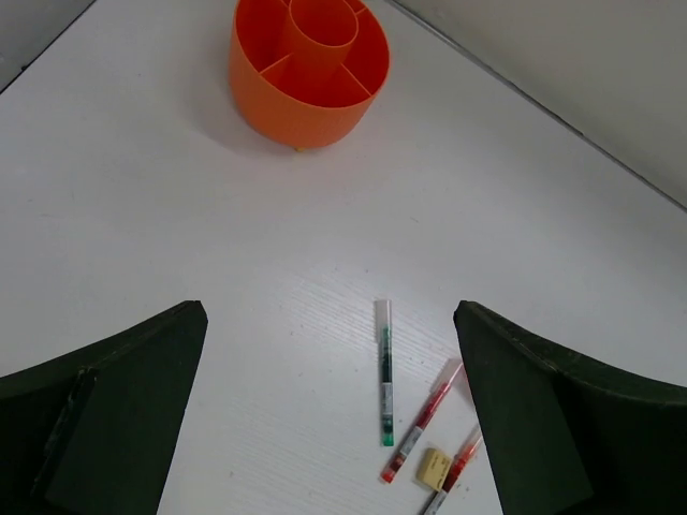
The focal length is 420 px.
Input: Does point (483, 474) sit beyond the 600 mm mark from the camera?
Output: No.
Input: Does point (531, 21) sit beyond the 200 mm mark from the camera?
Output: Yes.
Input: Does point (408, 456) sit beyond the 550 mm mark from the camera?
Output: No.
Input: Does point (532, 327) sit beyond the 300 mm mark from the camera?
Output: Yes.
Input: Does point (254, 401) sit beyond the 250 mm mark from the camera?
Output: Yes.
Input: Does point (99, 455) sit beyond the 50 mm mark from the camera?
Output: Yes.
